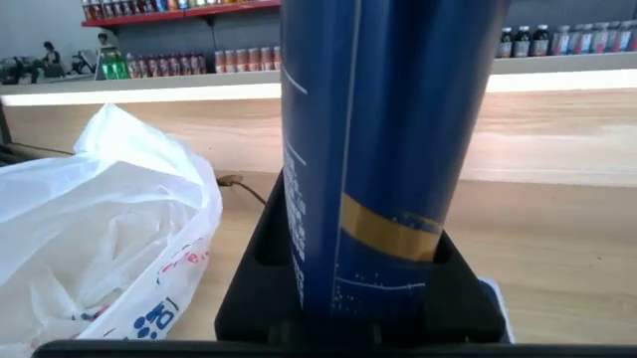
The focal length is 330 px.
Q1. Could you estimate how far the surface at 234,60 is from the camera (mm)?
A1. It's roughly 1934 millimeters from the lens.

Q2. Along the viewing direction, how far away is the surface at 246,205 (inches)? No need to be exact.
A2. 19 inches from the camera.

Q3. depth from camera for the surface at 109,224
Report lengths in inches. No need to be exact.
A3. Roughly 12 inches.

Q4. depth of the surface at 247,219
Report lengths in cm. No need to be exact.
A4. Estimated at 43 centimeters.

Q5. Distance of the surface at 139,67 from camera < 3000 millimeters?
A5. yes

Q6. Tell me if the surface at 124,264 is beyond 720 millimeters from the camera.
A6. no

